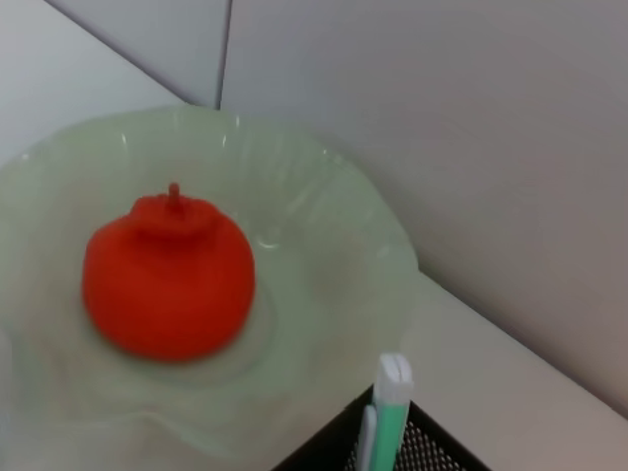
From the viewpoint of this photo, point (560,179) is 40.4cm away.
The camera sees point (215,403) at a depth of 39.1cm.
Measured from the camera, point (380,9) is 42.4cm away.
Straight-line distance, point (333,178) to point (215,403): 14.3cm.
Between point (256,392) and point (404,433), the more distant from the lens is point (256,392).
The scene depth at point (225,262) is 39.2cm.
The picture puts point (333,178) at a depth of 45.4cm.
